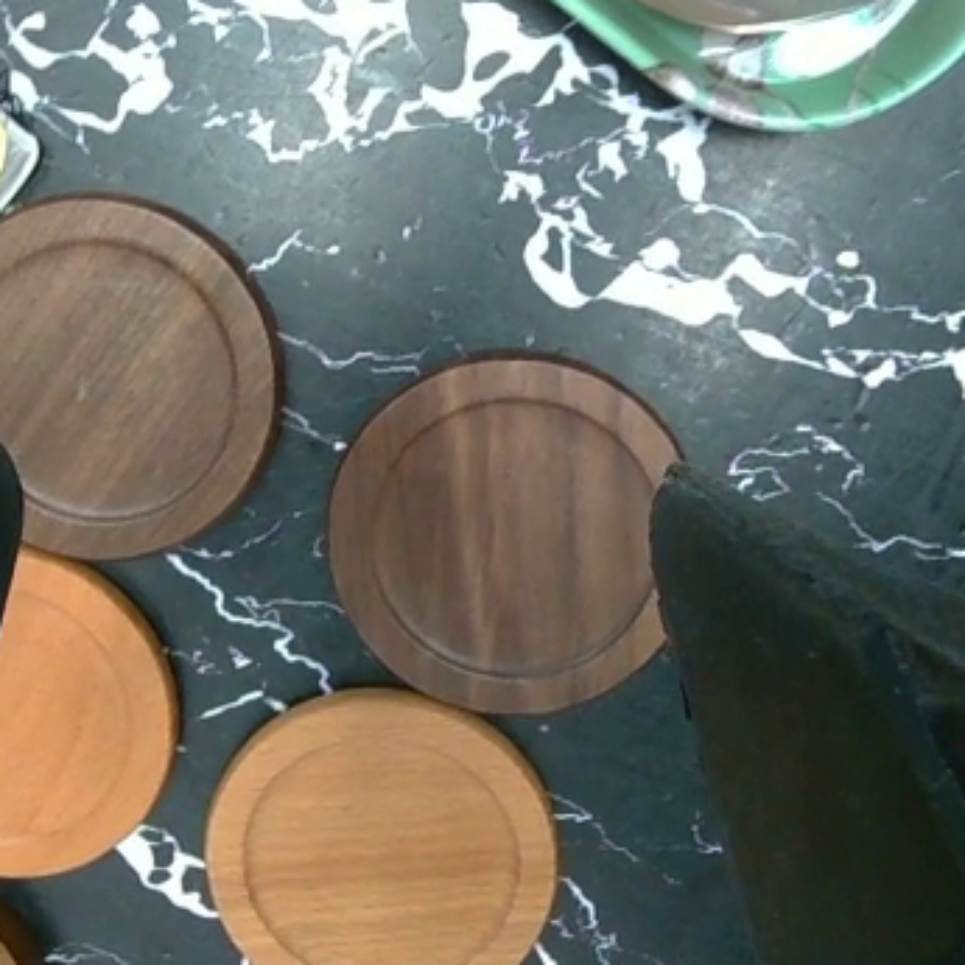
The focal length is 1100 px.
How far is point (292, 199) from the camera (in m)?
0.26
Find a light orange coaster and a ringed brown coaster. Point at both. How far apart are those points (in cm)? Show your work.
Light orange coaster: pixel (381, 854), depth: about 27.6 cm
Ringed brown coaster: pixel (96, 339), depth: about 26.3 cm
Gap in the image plane: about 14.7 cm
Depth gap = 27.6 - 26.3 = 1.3 cm
Distance = sqrt(gap in the image plane^2 + depth gap^2) = sqrt(14.7^2 + 1.3^2) = 14.8 cm
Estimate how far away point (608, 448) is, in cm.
25.8
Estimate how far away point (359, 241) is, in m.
0.26
